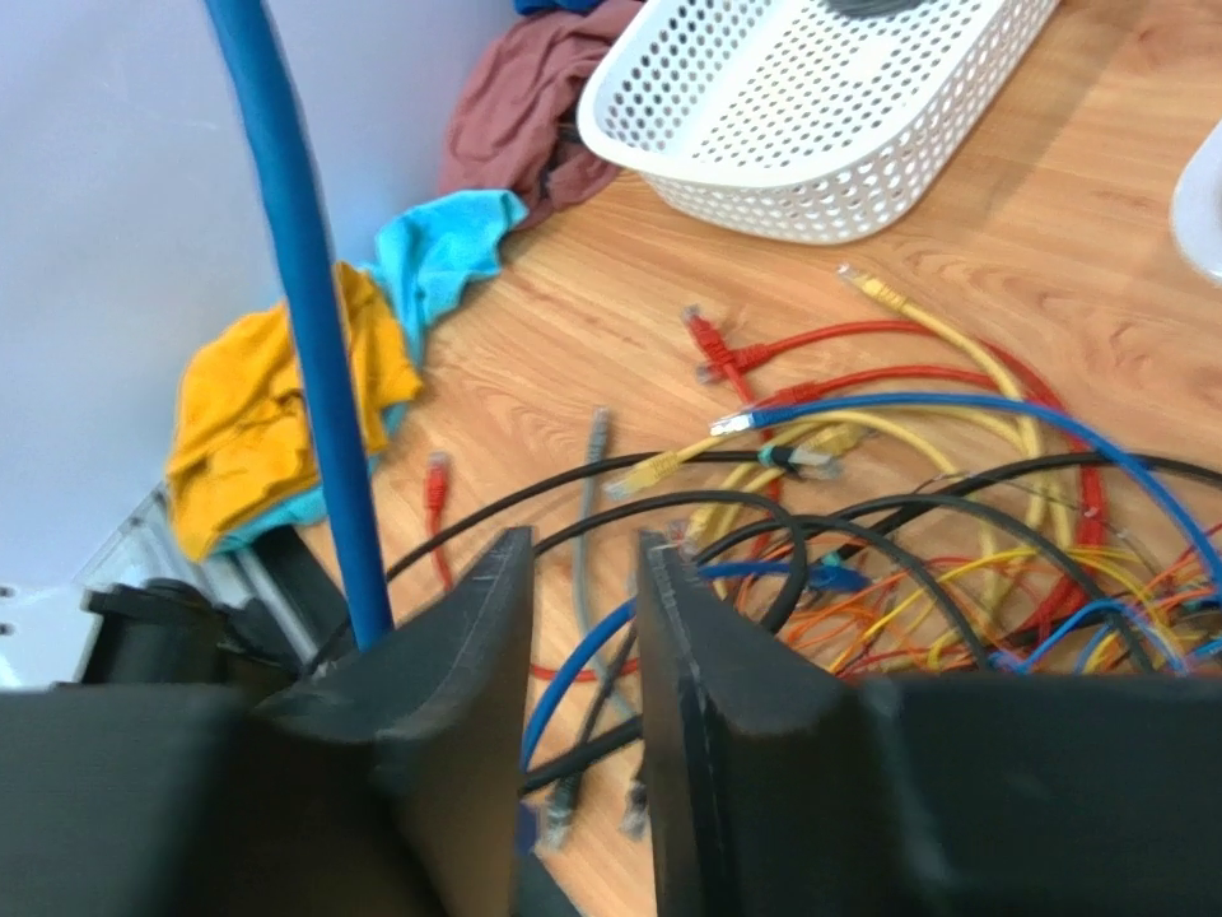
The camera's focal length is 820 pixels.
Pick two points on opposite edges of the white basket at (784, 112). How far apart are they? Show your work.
Real span ≈ 23.4 cm
Edge pixels: (578, 122), (974, 122)
Span in pixels = 974 - 578 = 396 px
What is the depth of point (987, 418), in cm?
38.6
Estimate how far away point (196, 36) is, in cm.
59.1
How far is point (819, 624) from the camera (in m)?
0.384
